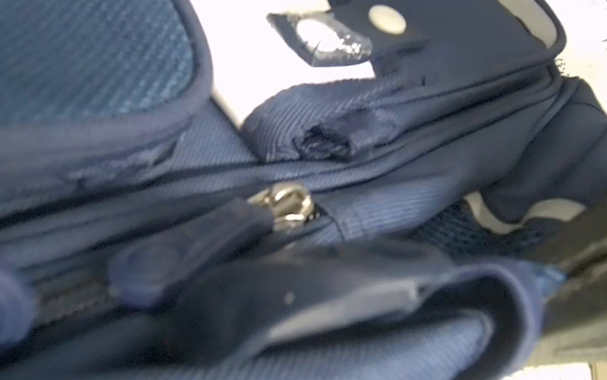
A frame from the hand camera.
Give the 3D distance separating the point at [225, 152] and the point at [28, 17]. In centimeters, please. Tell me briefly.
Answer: Between the point at [225, 152] and the point at [28, 17], the distance is 4.4 centimeters.
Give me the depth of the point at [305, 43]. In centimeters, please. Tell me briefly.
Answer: Along the camera's viewing axis, the point at [305, 43] is 13.9 centimeters out.
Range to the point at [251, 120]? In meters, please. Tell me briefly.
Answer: From where the picture was taken, the point at [251, 120] is about 0.110 meters away.
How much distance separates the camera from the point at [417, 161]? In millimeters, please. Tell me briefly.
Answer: Measured from the camera, the point at [417, 161] is 132 millimeters away.
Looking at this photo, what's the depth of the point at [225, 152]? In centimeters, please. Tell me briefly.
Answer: Looking through the camera, the point at [225, 152] is about 10.5 centimeters away.
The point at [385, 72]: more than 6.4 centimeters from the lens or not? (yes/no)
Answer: Yes
